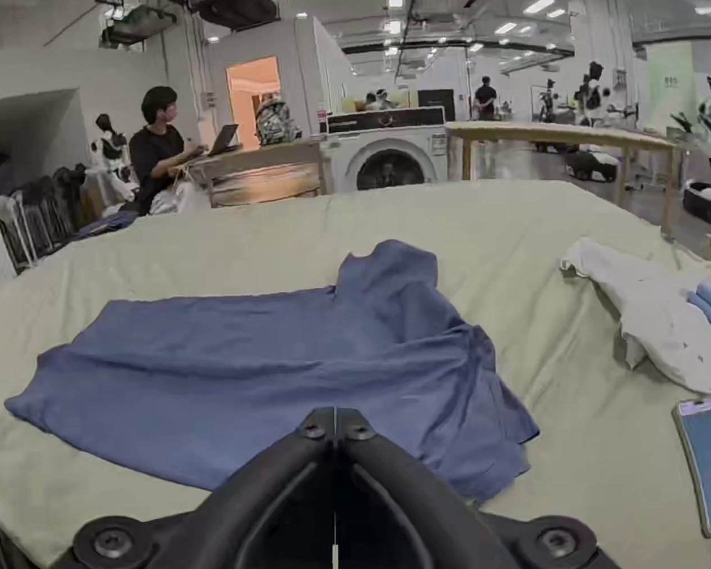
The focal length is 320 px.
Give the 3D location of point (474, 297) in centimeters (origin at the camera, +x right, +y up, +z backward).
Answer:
(17.3, -1.9, -44.7)

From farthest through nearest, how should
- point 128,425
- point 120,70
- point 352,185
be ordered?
point 120,70
point 352,185
point 128,425

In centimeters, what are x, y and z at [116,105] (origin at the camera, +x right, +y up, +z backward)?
(-408.6, 307.2, -391.8)

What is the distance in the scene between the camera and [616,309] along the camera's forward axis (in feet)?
1.174

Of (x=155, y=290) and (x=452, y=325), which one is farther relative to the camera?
(x=155, y=290)

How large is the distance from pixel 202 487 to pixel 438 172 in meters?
1.614

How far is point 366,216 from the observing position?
32.26 inches

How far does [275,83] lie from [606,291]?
7.111 meters

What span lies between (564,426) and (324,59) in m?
7.476

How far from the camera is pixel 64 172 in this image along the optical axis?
10.811ft

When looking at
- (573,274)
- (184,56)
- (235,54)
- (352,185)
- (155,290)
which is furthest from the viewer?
(235,54)

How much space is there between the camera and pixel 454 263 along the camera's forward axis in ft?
1.773

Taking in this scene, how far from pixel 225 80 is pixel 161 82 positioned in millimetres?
1364

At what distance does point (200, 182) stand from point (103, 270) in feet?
4.190

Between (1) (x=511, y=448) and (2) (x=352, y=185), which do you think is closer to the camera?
(1) (x=511, y=448)

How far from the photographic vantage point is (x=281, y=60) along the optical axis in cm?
528.5

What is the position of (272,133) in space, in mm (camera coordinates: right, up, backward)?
(-475, 879, -1690)

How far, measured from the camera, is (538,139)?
139.2 centimetres

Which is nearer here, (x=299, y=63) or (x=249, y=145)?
(x=249, y=145)

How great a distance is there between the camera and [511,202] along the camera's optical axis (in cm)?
81.5

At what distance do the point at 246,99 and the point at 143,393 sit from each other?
24.135ft

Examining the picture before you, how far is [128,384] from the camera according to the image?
0.344 meters

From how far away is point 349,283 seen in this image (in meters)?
0.494
